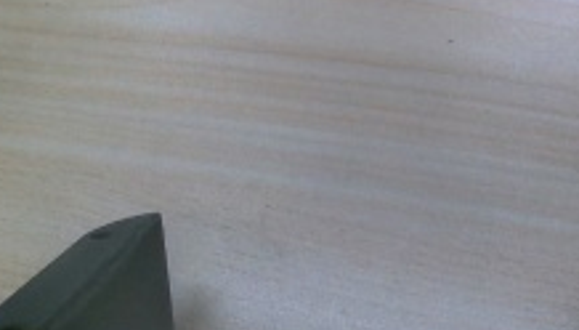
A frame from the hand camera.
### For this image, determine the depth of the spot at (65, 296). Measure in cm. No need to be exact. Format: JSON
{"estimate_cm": 7}

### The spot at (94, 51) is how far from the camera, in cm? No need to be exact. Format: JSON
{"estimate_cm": 15}

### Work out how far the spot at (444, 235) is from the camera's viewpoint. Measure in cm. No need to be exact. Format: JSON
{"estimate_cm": 11}

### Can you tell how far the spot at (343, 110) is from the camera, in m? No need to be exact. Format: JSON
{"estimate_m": 0.13}

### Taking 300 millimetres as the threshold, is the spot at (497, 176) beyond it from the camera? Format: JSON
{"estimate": false}

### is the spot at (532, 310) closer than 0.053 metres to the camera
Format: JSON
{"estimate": false}

